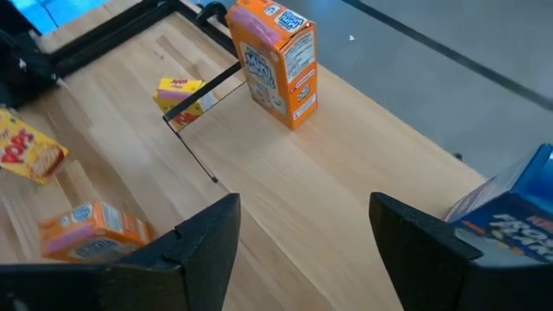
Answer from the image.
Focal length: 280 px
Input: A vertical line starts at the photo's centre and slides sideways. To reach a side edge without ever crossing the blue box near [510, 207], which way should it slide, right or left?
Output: left
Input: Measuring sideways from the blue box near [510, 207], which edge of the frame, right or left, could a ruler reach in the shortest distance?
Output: right
